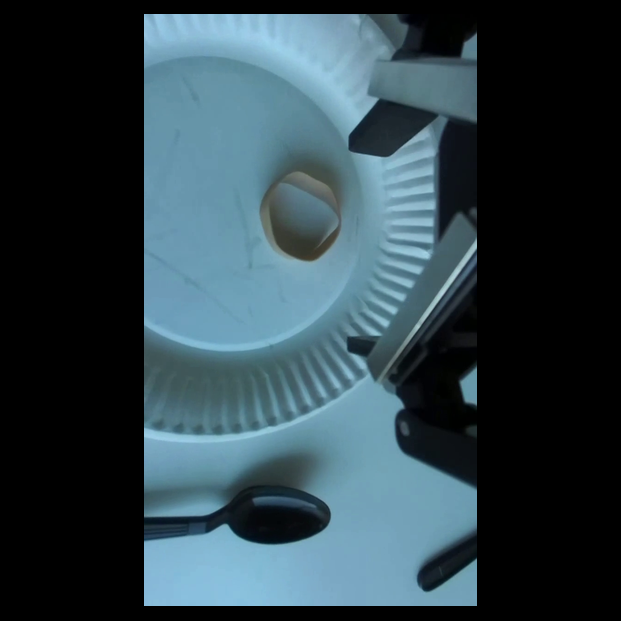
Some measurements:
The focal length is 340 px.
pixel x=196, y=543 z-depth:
0.19 meters
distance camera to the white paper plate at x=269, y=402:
0.18 meters
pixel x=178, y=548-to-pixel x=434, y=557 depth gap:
0.07 meters
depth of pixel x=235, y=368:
0.18 meters
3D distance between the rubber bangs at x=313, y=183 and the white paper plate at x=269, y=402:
0.12 meters
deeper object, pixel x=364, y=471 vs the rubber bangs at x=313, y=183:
pixel x=364, y=471
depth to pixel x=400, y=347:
0.11 meters
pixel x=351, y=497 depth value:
0.22 meters
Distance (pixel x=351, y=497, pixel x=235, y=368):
0.12 meters
